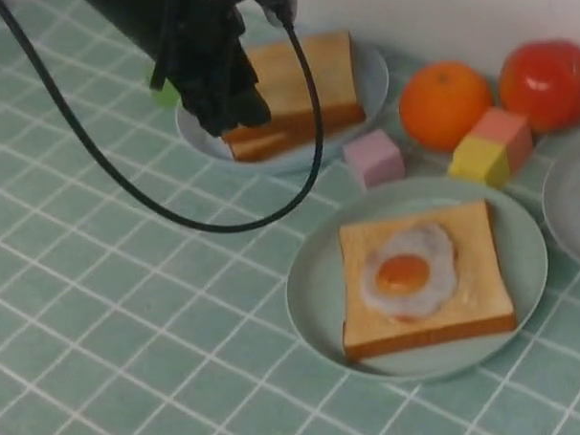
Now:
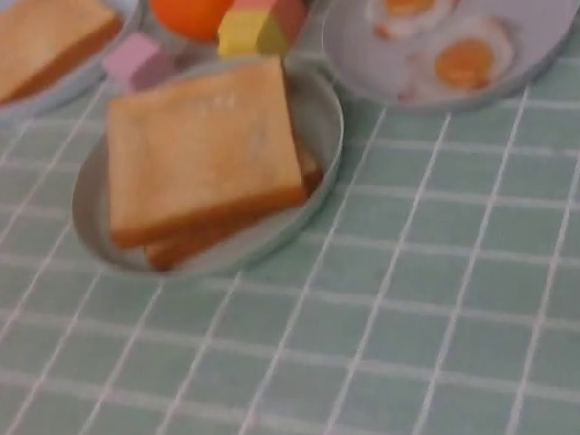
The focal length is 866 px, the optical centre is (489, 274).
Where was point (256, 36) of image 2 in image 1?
[487, 170]
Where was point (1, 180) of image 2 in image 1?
[228, 221]
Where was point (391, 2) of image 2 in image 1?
out of view
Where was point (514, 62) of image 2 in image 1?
out of view
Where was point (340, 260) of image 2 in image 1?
[511, 406]
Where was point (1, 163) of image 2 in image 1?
[232, 204]
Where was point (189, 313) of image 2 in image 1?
[364, 410]
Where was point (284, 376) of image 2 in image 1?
out of view
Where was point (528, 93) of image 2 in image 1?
out of view
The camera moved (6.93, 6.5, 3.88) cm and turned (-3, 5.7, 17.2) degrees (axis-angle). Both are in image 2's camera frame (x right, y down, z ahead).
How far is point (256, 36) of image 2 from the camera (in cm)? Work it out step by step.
Match in image 1: (487, 170)
Lens distortion: small
Without the rotation = (487, 170) rotated by (3, -5.7, -17.2) degrees = (363, 142)
Parallax in x = 363 - 256 = 107 px
Pixels from centre = 363 - 489 = -126 px
Depth = (focal length * move right - pixels from centre * move ahead) / parallax = (866 * 6.93 - (-126) * 3.88) / 107 = (6001.38 - (-488.88)) / 107 = 6490.26 / 107 = 60.7 cm
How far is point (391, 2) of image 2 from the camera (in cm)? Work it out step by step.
Match in image 1: out of view, so can't triangulate
Estimated depth ~ 63.7 cm
